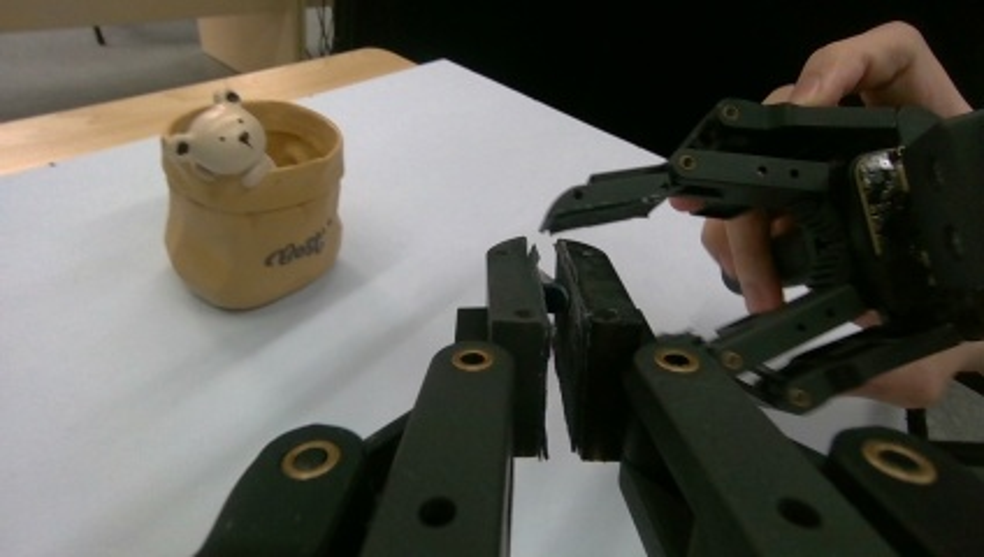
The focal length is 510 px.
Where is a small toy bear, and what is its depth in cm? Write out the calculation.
Location: (219, 145)
Edge pixels: (196, 173), (256, 121)
Apparent size = √((256 - 196)² + (173 - 121)²) = 79 px
Actual size ≈ 3.2 cm
Distance from the camera = focal length · actual size / apparent size = 510 · 3.2 / 79 = 20.7 cm
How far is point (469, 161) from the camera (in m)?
0.414
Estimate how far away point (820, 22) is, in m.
0.760
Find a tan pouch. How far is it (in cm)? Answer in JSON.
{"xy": [251, 237], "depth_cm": 22.4}
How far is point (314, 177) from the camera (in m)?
0.230
